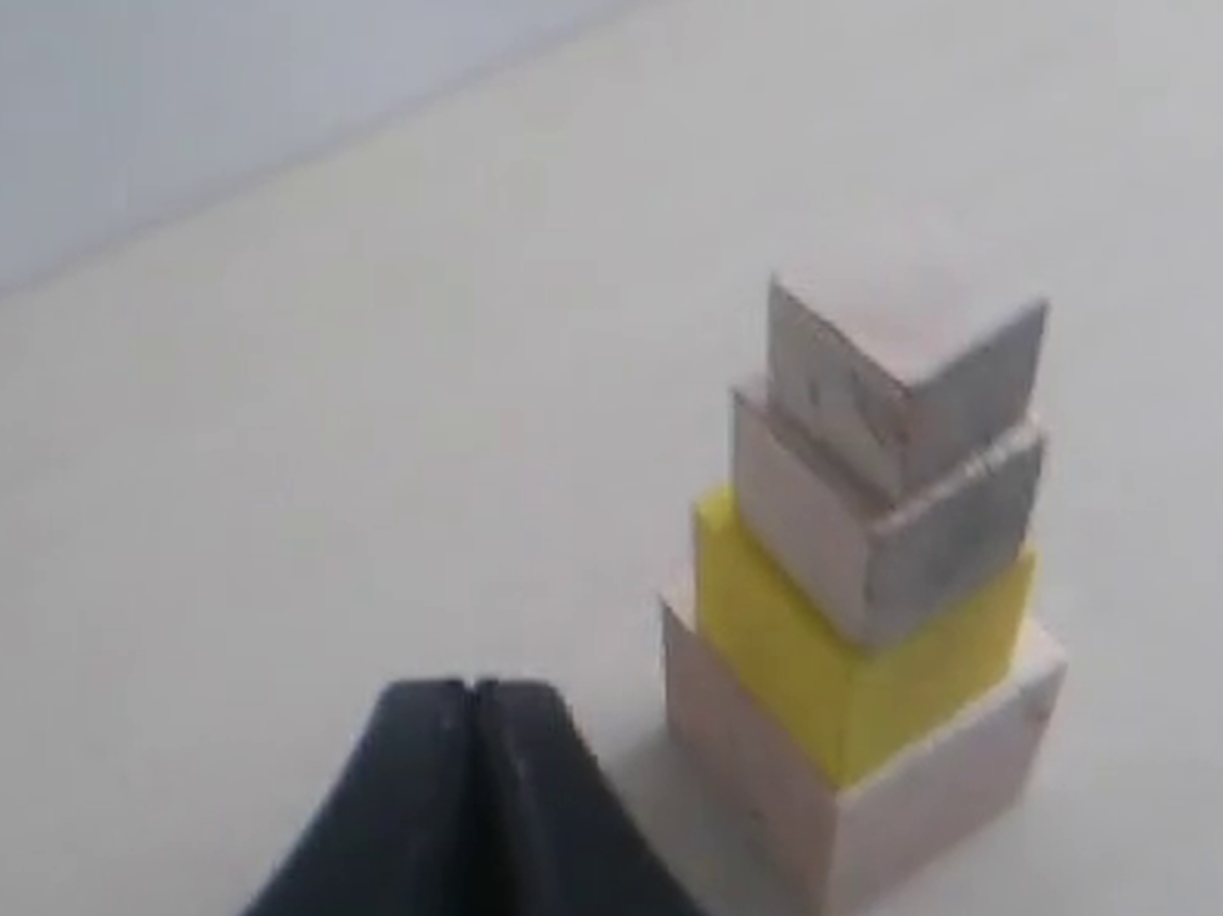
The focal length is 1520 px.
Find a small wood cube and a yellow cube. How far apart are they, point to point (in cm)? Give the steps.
Small wood cube: at (856, 843), depth ≈ 42.4 cm
Yellow cube: at (849, 704), depth ≈ 36.7 cm
Gap in the image plane ≈ 5.3 cm
Depth gap = 42.4 - 36.7 = 5.7 cm
Straight-line distance = sqrt(gap in the image plane^2 + depth gap^2) = sqrt(5.3^2 + 5.7^2) = 7.8 cm
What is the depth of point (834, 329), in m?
0.306
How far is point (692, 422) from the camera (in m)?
0.580
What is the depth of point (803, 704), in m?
0.389
